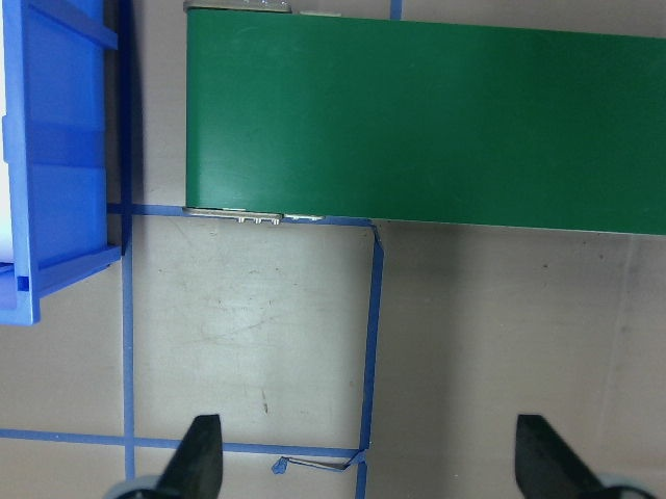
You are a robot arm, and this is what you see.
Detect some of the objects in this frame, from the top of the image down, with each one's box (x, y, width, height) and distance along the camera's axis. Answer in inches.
blue plastic bin: [0, 0, 120, 324]; 13.8 in
green conveyor belt: [186, 9, 480, 225]; 14.7 in

